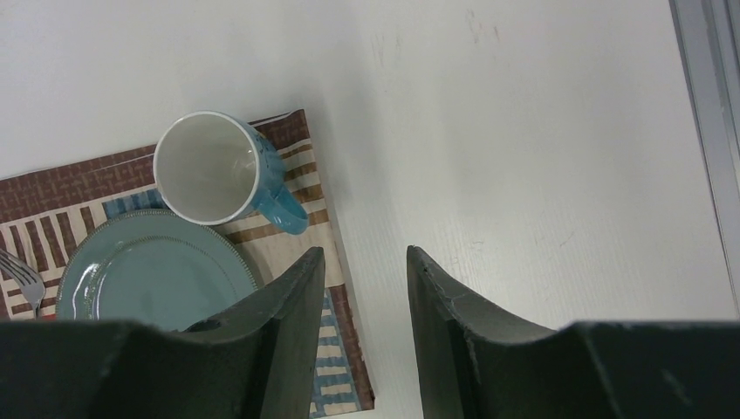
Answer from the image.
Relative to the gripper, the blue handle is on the left.
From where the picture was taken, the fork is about forty centimetres away.
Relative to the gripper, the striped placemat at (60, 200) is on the left.
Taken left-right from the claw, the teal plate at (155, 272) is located twenty-one centimetres left.
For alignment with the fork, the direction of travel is left.
